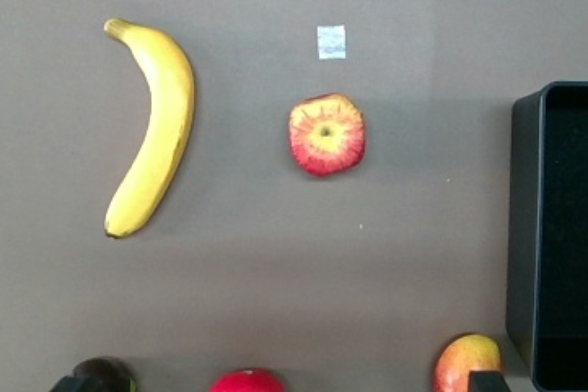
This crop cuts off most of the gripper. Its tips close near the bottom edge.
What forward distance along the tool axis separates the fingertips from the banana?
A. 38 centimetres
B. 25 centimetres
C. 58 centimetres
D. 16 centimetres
A
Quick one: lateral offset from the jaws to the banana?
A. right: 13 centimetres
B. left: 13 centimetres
B
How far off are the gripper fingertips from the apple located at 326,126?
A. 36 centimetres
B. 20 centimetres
A
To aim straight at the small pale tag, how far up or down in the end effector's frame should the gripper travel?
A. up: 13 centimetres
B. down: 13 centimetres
A
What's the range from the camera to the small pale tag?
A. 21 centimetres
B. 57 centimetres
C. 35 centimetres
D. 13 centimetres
B
